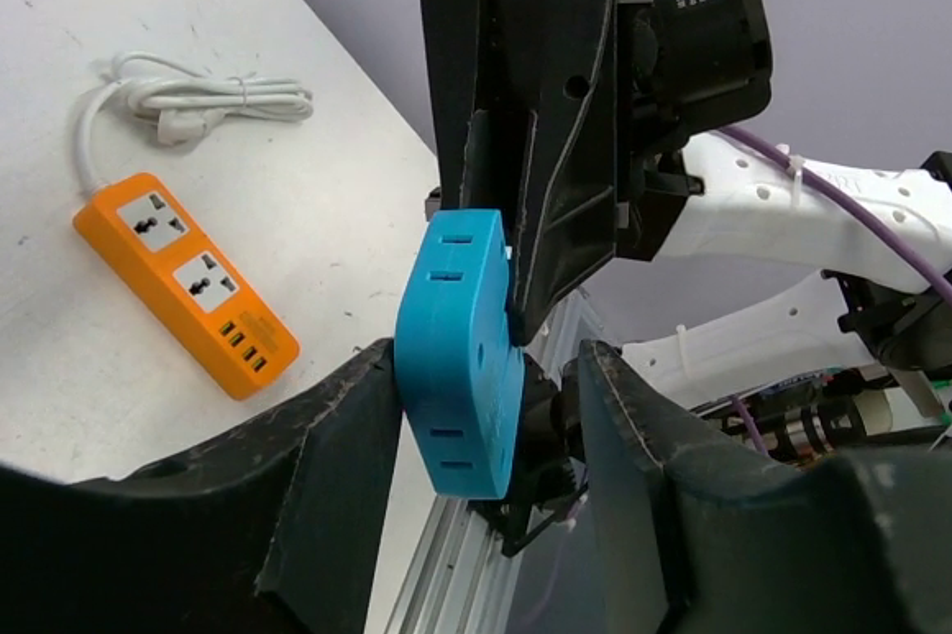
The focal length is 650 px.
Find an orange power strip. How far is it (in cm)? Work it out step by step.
Position in the image: (137, 225)
Opposite edges: (104, 189), (273, 380)
Apparent size = √((273 − 104)² + (380 − 189)²) = 255 px
Real size ≈ 15.7 cm
Distance = focal length × real size / apparent size = 650 × 15.7 / 255 = 40.0 cm
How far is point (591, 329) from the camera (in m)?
0.88
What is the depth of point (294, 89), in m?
0.56
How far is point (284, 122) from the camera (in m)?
0.58
